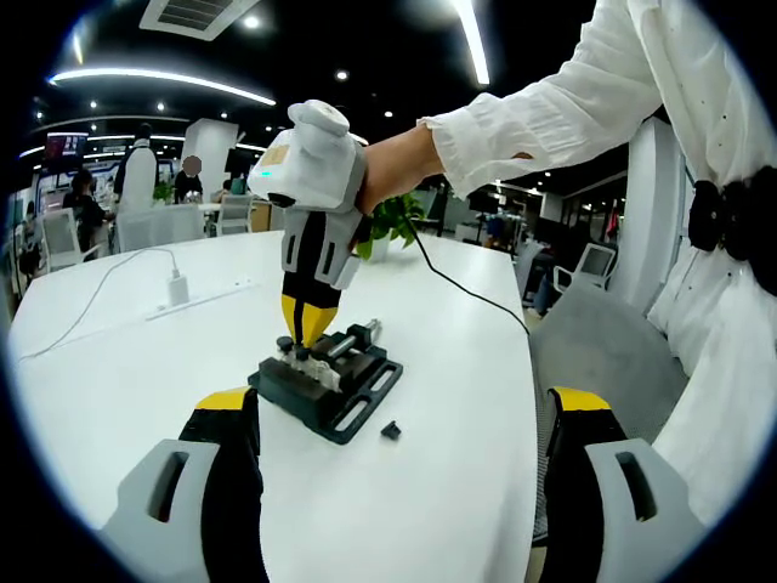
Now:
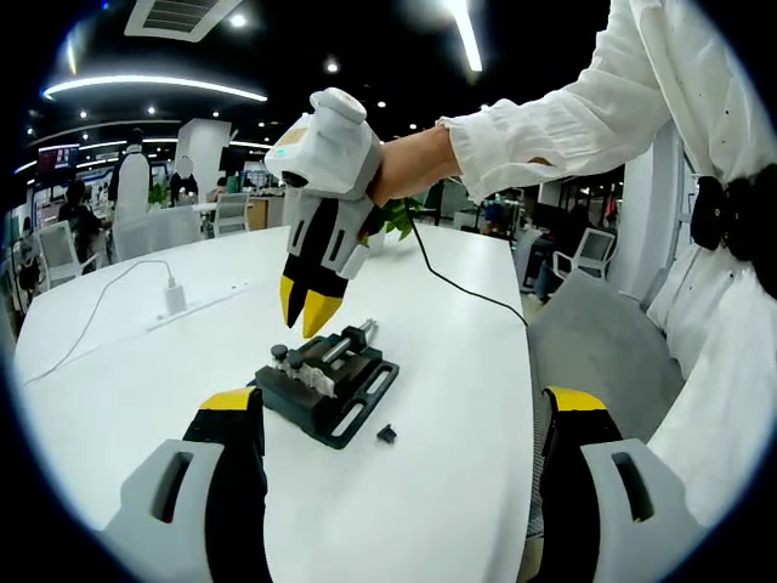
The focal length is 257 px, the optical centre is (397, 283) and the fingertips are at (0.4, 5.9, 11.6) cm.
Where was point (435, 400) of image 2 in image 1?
[438, 399]
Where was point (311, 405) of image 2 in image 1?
[315, 397]
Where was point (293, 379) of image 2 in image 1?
[297, 371]
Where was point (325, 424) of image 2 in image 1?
[329, 419]
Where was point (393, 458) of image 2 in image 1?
[396, 454]
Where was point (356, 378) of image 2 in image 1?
[359, 376]
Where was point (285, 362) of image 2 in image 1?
[291, 354]
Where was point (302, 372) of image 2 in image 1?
[308, 364]
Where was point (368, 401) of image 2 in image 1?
[372, 398]
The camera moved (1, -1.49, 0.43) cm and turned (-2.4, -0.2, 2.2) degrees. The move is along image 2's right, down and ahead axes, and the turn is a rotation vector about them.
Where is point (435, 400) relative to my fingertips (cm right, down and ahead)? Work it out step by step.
In image 1: (438, 399)
Lens distortion: small
With the camera's turn undone = (438, 399) rotated by (2.4, 0.2, -2.2) degrees = (442, 385)
Disparity in y = 385 - 400 = -15 px
Pixels from centre = 385 - 283 = 102 px
Depth = (focal length * move down - pixels from centre * move ahead) / disparity = (257 * (-1.49) - 102 * 0.43) / (-15) = (-382.93 - 43.86) / (-15) = -426.79 / (-15) = 28.5 cm
Right of the camera: about 4.5 cm
Down from the camera: about 14.2 cm
Offset = (right, down, depth) - fingertips = (4.5, 14.2, 28.5) - (0.4, 5.9, 11.6) = (4.1, 8.3, 16.9) cm
Would the fingertips close on that exact spot? no
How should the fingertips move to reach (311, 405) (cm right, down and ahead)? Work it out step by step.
In image 1: (315, 397)
Lens distortion: too large to triangulate
Depth by eye: about 20.0 cm
Right of the camera: about -7.7 cm
Down from the camera: about 10.8 cm
Offset = (right, down, depth) - fingertips = (-7.7, 10.8, 20.0) - (0.4, 5.9, 11.6) = (-8.1, 4.9, 8.4) cm
Would the fingertips close on that exact spot? no
